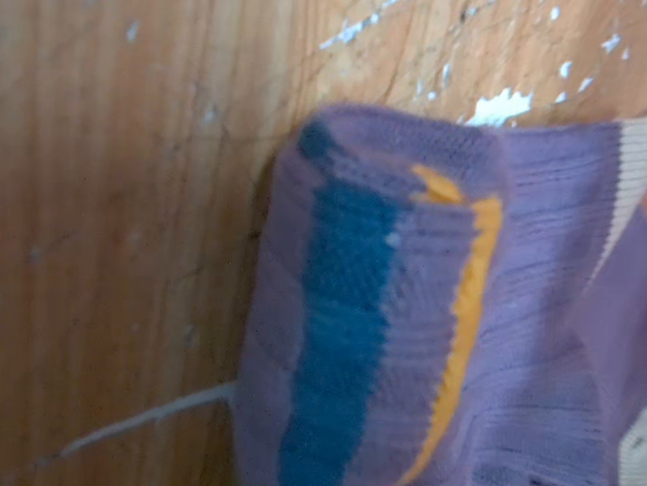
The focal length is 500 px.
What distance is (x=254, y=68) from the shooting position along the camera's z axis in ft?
0.24

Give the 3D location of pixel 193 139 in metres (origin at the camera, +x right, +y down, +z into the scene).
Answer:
(-0.019, -0.014, 0.071)

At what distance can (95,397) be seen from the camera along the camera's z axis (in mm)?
75

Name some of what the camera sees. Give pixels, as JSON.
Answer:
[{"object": "purple sock", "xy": [531, 332]}]

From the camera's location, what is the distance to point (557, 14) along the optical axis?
0.12 metres

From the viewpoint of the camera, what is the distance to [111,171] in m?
0.07

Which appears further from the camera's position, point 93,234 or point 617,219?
point 617,219

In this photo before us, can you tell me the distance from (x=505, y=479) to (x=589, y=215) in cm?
7.3

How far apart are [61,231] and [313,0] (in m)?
0.05

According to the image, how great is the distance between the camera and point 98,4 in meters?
0.06

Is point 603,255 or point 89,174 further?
point 603,255

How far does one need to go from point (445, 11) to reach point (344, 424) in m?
0.07

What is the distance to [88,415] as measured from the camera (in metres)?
0.07

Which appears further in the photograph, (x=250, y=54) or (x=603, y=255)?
(x=603, y=255)

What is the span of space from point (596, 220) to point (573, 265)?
0.01 m

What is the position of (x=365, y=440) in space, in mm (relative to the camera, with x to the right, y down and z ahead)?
(6, 27, 75)

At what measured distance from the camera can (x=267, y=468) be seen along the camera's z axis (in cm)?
7.7

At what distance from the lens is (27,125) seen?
0.190ft
